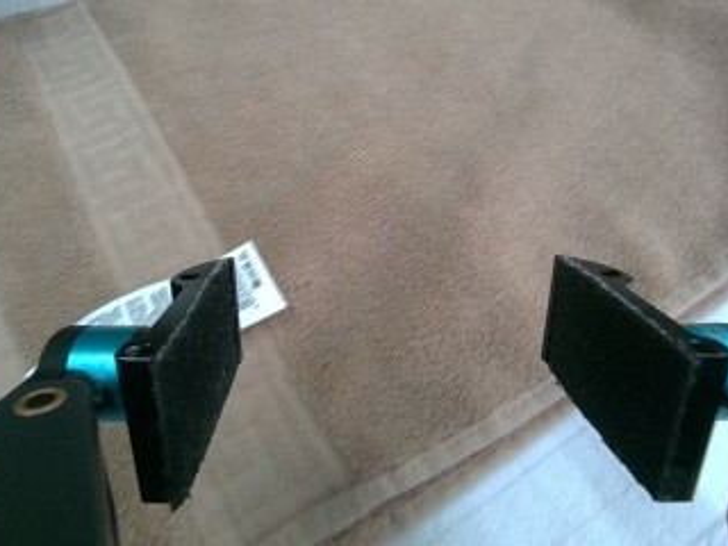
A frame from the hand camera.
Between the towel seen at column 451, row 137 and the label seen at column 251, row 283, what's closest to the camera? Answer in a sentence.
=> In this photo, of the towel seen at column 451, row 137 and the label seen at column 251, row 283, the one closer to the camera is the label.
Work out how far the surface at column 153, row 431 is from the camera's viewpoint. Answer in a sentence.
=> The depth of the surface at column 153, row 431 is 6.7 centimetres.
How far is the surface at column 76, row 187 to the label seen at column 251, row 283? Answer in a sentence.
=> Measured in 3D, the distance from the surface at column 76, row 187 to the label seen at column 251, row 283 is 10.4 centimetres.
